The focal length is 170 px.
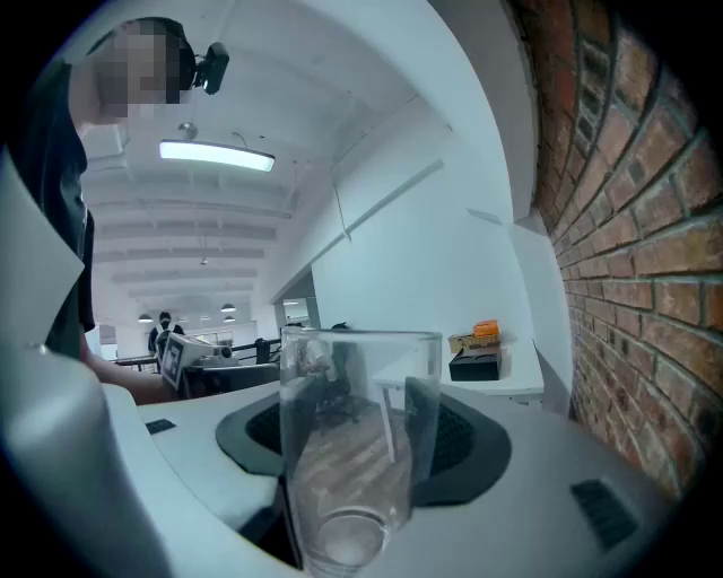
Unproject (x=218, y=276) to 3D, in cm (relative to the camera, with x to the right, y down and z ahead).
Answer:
(-420.7, -41.9, 413.3)

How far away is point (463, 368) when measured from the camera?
0.614 m

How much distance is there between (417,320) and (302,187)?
278.1 centimetres

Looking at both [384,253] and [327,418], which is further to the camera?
[384,253]

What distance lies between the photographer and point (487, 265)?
944mm

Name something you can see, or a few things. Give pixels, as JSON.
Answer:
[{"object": "clear glass cup", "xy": [356, 441]}]

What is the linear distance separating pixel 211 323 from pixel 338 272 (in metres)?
5.152

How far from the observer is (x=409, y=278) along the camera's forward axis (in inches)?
54.26

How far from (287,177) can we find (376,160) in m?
1.607

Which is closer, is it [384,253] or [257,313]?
[384,253]

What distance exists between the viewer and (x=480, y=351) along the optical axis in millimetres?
704

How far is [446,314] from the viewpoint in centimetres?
116.3

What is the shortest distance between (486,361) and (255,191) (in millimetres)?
3511

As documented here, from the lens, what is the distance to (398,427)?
0.214ft

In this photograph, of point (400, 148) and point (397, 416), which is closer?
point (397, 416)

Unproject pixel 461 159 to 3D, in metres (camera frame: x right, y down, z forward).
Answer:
(0.640, -0.842, 0.848)

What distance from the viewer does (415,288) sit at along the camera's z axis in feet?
4.417

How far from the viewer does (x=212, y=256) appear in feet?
11.258
